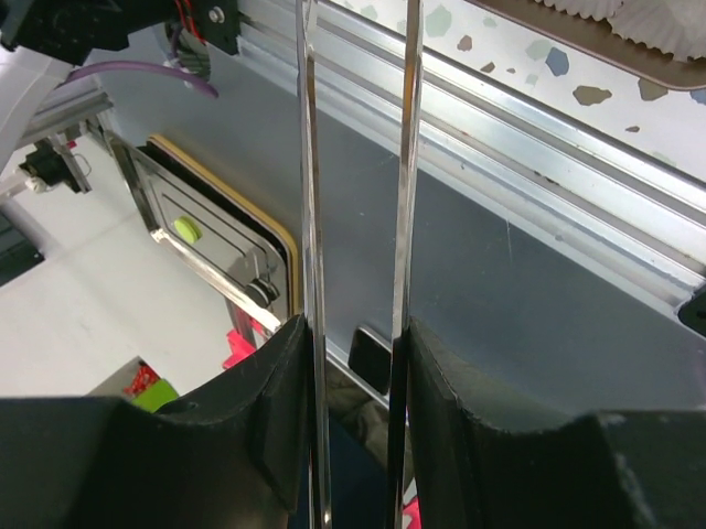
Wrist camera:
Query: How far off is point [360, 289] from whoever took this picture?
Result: Around 53.2 cm
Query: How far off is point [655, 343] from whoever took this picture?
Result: Around 30.5 cm
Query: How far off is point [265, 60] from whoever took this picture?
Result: Around 39.0 cm
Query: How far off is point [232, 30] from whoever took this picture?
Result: Around 38.0 cm
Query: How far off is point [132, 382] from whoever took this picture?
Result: Around 230.0 cm
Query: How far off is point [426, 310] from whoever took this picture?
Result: Around 46.5 cm
